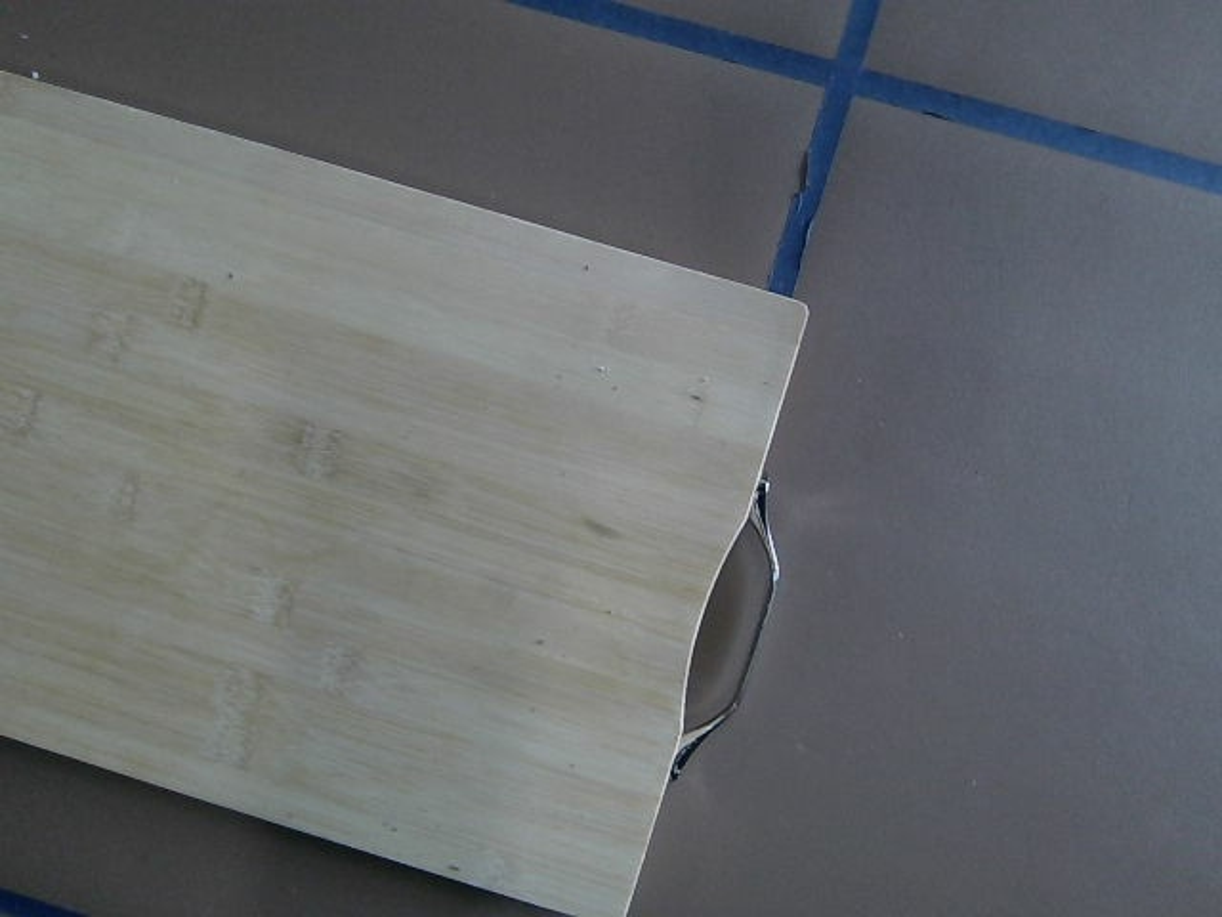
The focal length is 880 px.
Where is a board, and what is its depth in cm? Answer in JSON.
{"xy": [379, 467], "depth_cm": 32.8}
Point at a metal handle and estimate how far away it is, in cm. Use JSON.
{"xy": [757, 516], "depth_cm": 33.0}
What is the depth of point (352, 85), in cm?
33.6
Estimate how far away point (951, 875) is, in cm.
33.3
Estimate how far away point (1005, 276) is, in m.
0.327
